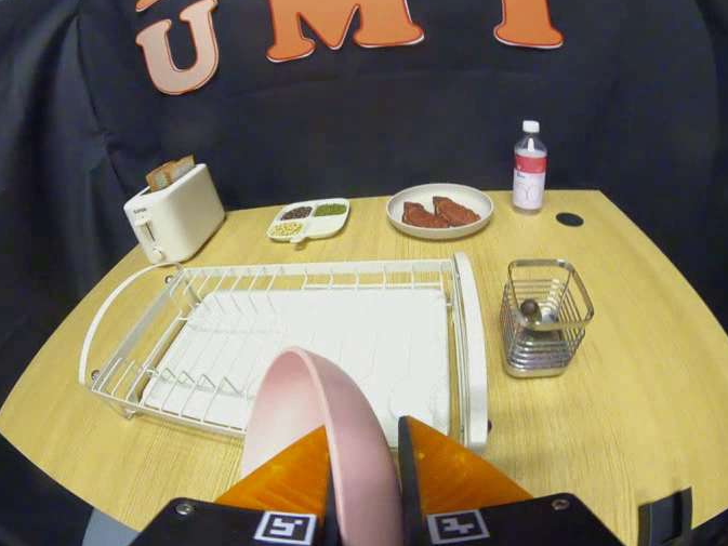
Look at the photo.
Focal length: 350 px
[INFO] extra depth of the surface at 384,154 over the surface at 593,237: 24.3 centimeters
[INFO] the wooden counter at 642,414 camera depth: 23.5 centimeters
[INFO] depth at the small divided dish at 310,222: 66.4 centimeters
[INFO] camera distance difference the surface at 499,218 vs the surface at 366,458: 49.7 centimeters
